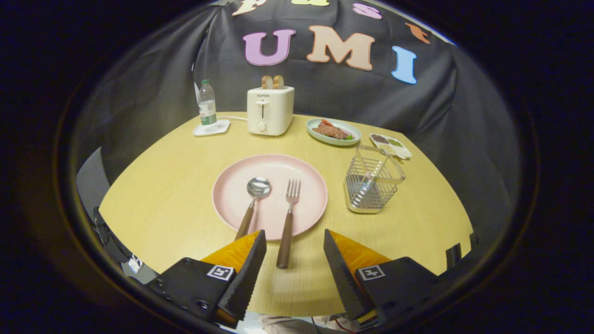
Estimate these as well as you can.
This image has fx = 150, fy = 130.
the spot at pixel 174,167 range from camera (mm): 310
the spot at pixel 336,157 depth (mm): 412
further back: the spot at pixel 215,209 or the spot at pixel 253,186: spot at pixel 253,186
estimated depth of the spot at pixel 378,202 (mm): 238
the spot at pixel 362,146 distance to camera (mm): 256
the spot at pixel 392,80 distance from viewpoint (mm): 535
